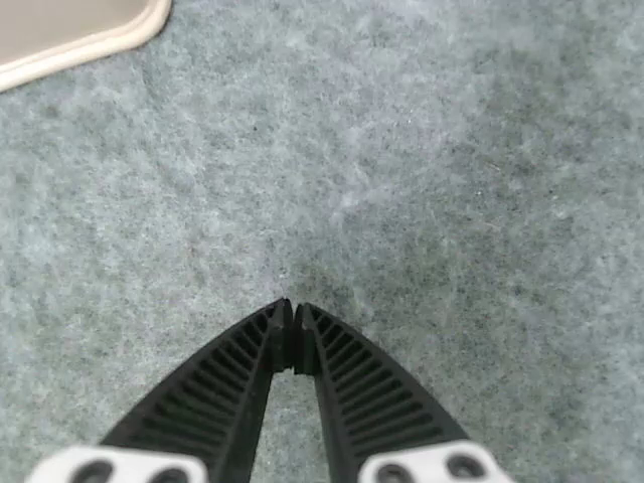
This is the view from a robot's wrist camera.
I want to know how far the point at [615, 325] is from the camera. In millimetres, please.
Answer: 136 mm
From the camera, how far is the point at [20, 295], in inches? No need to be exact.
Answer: 6 in
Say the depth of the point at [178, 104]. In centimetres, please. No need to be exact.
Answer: 15 cm
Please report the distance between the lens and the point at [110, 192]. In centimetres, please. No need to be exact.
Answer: 15 cm
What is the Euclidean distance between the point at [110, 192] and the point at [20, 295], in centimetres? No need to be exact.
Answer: 4 cm
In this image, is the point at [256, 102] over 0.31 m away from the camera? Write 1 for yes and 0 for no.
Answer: 0
